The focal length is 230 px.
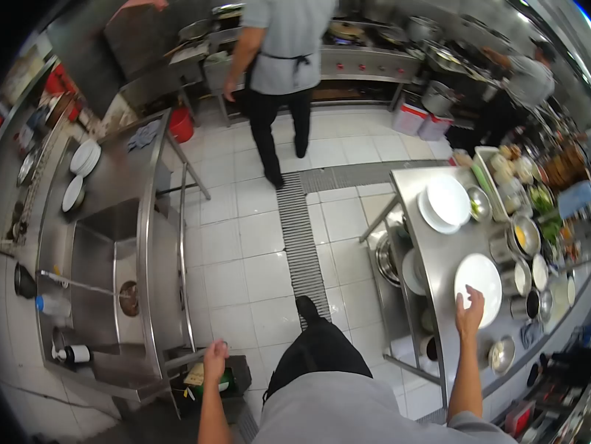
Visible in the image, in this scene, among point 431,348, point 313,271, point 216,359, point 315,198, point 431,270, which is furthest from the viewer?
point 315,198

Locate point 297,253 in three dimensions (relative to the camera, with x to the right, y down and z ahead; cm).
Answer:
(1.3, 20.6, 147.0)

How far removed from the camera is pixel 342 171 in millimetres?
1678

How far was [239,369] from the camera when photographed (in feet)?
3.495

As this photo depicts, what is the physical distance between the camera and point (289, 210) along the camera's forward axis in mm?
1583

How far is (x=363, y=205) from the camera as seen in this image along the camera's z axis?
1.585 m

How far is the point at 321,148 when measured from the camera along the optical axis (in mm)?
1723

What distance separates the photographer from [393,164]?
1.727 metres

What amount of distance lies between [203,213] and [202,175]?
1.224 ft

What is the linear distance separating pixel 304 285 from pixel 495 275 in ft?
3.600

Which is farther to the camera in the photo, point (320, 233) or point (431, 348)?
point (320, 233)

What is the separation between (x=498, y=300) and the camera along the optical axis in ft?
1.670

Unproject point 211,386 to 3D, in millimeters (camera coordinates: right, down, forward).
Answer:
(-219, 400, 426)

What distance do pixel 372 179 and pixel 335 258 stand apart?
68.5 centimetres

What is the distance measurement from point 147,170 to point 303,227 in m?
1.056

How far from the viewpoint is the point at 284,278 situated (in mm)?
1403

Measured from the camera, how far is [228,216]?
5.152ft

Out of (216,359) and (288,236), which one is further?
(288,236)

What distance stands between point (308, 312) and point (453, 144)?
7.123 feet

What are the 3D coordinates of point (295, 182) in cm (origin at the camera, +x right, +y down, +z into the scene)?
(-0.4, -29.0, 165.7)

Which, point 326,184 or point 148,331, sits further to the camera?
point 326,184

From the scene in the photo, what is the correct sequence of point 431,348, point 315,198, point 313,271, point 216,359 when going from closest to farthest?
point 216,359
point 431,348
point 313,271
point 315,198

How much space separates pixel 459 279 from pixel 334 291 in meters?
0.913
